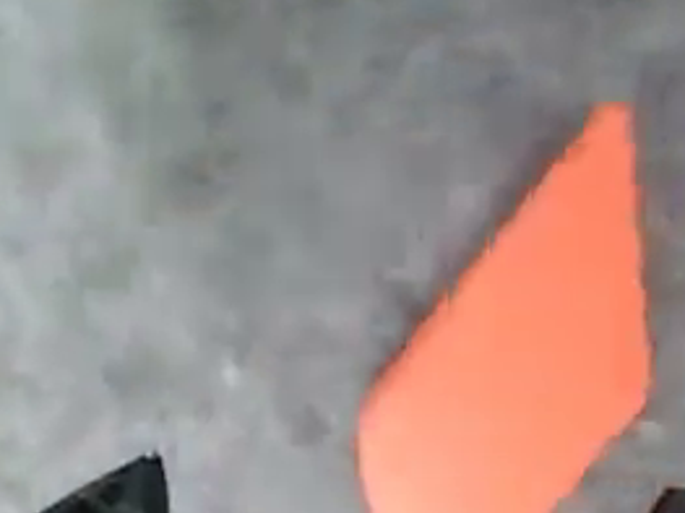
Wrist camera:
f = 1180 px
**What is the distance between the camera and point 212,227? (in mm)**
149 mm

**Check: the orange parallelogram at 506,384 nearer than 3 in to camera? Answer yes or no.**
no

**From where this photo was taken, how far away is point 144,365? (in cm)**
15.5 cm

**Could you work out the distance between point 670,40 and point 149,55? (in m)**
0.061 m

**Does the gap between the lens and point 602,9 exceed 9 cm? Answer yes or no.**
yes

